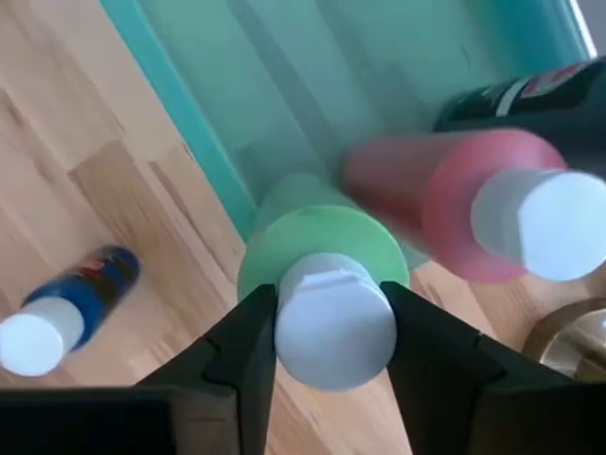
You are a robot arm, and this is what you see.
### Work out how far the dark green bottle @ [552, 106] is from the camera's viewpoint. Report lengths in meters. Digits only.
0.154

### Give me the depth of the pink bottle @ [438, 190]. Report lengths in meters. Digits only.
0.129

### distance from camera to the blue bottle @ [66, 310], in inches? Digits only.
6.7

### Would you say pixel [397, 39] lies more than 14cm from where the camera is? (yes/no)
yes

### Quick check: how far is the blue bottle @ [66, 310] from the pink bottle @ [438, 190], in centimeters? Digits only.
15.7

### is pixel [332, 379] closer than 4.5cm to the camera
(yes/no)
no

